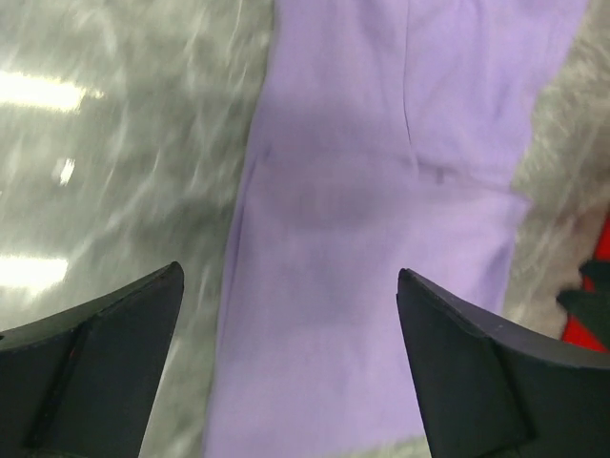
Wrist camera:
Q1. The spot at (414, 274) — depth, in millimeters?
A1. 134 mm.

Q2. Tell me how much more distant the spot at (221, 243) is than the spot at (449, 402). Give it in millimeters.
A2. 116 mm.

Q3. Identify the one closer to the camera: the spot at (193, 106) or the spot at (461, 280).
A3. The spot at (193, 106).

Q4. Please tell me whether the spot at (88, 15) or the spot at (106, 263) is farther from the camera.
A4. The spot at (106, 263).

